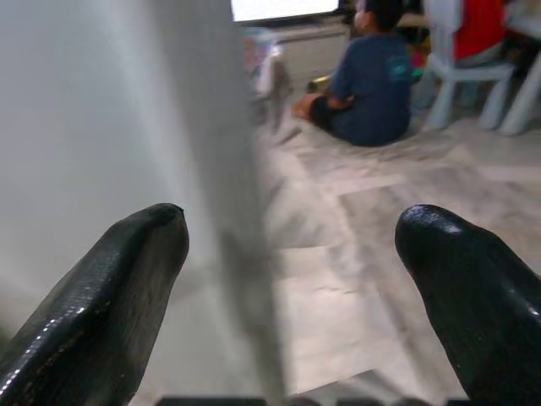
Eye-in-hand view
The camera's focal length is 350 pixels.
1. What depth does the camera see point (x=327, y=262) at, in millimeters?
about 1057 millimeters
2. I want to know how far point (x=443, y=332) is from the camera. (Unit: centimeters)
about 8.3 centimeters
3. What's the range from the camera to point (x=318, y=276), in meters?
about 1.023 meters
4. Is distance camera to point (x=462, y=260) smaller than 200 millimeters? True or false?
true
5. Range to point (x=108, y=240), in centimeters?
about 7.3 centimeters
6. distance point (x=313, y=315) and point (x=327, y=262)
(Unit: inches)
about 7.2 inches
